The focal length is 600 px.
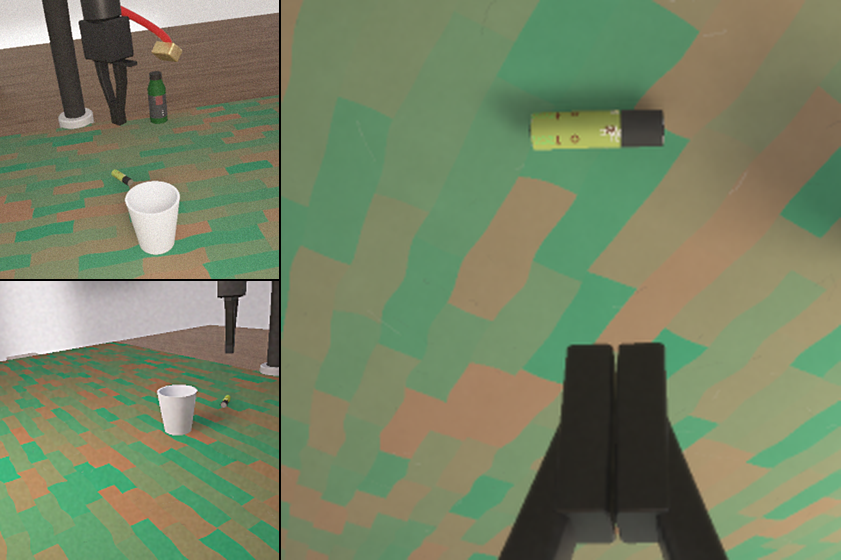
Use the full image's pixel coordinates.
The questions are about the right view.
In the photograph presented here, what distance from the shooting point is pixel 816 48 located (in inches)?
7.84

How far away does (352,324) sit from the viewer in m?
0.329

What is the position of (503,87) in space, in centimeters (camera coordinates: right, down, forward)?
(-2.3, -7.3, 22.3)

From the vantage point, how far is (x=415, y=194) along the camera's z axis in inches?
10.35

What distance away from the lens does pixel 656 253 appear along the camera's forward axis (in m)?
0.277

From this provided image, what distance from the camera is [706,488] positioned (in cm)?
44.7

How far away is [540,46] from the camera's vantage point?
0.210 metres

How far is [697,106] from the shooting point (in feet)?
0.730

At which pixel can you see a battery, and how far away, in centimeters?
(596,130), 21.9 centimeters

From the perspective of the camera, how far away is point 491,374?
1.154 ft
